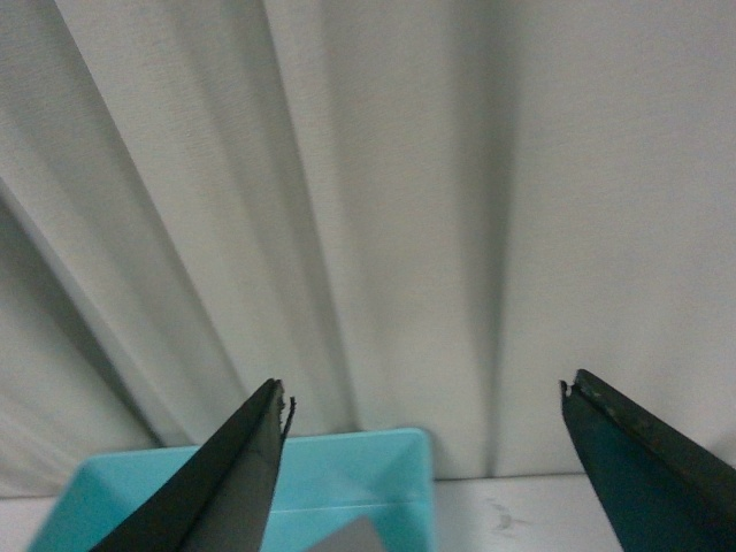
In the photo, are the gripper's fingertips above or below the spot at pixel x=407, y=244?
below
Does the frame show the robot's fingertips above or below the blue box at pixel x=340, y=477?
above
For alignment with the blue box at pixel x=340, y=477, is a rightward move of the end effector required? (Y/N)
N
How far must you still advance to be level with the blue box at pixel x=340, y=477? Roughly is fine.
19cm
